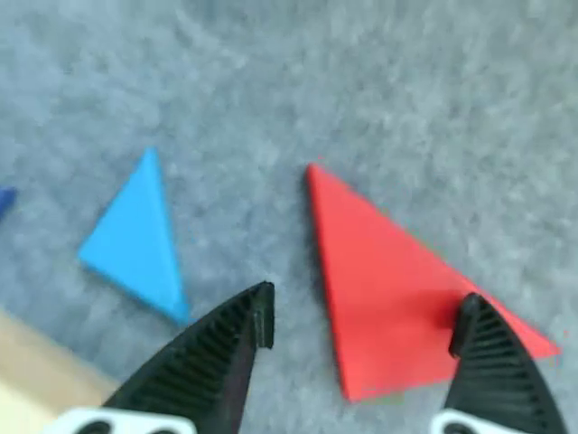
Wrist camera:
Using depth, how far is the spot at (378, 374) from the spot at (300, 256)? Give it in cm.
4.0cm.

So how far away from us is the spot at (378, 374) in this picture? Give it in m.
0.116m.

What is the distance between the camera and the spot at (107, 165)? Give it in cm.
11.6cm.

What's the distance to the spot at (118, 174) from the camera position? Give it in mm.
116mm.

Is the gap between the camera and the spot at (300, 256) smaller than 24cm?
Yes.

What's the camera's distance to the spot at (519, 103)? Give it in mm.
128mm.

